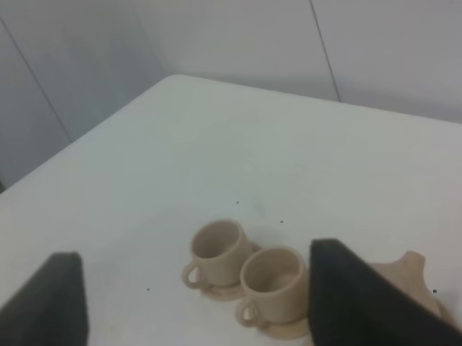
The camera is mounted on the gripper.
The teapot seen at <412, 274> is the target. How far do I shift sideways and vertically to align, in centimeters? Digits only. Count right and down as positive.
19.4, 20.2

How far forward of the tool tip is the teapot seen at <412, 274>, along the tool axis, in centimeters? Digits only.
25.6

